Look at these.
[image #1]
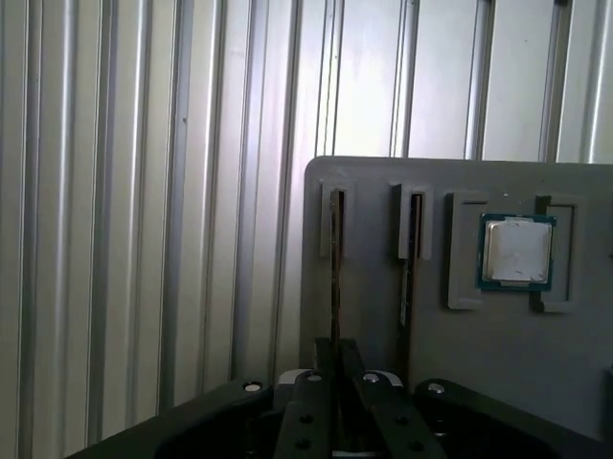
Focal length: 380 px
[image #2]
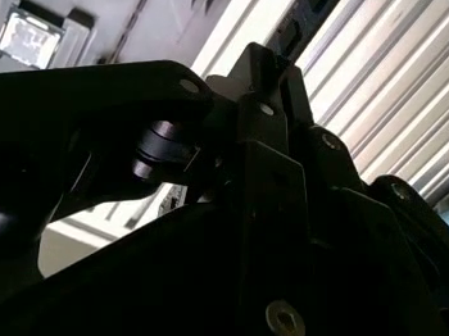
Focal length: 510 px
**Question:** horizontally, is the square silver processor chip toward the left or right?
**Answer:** Left.

